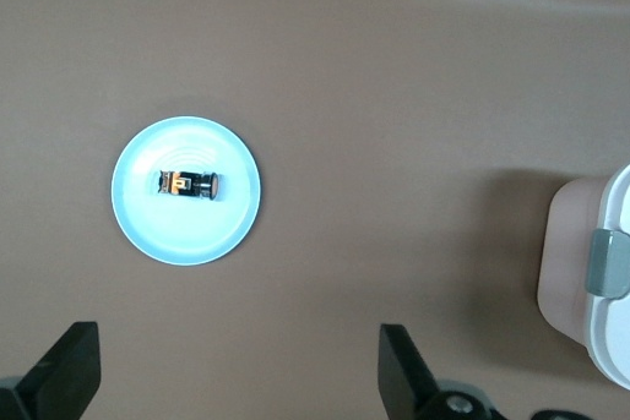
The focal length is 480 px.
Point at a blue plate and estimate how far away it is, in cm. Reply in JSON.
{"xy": [148, 221], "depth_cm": 60.2}
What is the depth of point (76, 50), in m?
0.62
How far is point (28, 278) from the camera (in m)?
0.60
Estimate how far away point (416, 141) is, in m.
0.61
